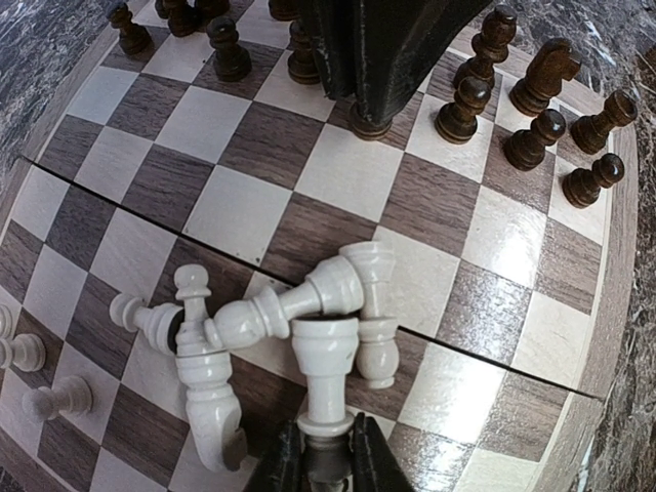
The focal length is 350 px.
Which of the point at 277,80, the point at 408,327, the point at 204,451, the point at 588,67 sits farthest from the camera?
the point at 588,67

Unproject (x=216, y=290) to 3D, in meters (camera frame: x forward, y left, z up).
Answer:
(0.112, 0.034, -0.014)

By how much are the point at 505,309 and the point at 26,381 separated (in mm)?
192

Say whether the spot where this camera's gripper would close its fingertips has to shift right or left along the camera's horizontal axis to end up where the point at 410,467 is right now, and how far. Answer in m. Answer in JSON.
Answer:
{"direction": "right", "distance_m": 0.028}

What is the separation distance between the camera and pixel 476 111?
103 millimetres

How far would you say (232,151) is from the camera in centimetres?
12.3

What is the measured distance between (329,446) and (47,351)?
0.116m

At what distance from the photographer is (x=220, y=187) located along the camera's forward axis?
11.9cm

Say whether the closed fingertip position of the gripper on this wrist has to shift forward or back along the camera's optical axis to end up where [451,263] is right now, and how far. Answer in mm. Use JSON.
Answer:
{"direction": "forward", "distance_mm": 19}

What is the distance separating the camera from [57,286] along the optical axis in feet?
0.372

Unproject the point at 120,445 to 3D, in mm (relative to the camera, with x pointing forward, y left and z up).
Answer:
(101, 73, -73)

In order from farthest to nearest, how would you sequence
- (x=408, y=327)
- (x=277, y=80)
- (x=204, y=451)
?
(x=277, y=80)
(x=408, y=327)
(x=204, y=451)

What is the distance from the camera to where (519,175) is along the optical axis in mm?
118

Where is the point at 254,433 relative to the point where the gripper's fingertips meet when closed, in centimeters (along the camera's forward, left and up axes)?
(1.0, 2.3, -0.6)

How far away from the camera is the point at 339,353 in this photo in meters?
0.084

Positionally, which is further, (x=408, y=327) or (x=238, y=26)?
(x=238, y=26)

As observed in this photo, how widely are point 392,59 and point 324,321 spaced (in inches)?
2.52

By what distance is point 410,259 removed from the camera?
11.2 cm

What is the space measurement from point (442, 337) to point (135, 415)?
109 mm

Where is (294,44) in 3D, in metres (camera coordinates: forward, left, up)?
(0.111, 0.009, 0.072)

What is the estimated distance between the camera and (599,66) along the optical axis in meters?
0.161

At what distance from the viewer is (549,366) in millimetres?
103

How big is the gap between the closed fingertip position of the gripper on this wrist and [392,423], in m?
0.023

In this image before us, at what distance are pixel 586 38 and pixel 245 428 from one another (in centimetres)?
30.3

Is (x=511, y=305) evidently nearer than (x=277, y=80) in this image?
Yes

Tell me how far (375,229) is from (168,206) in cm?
7.3
